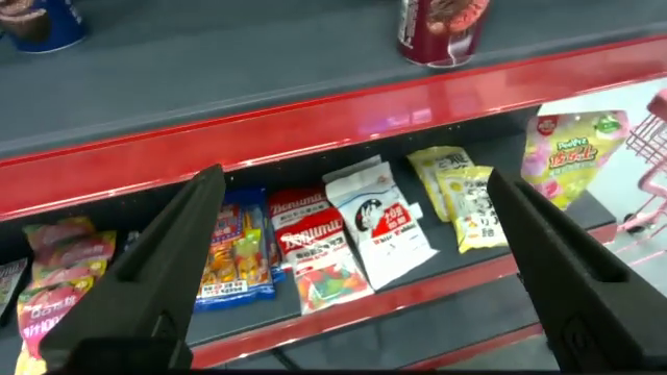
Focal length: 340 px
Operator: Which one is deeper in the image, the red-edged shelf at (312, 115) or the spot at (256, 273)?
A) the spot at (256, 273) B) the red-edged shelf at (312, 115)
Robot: A
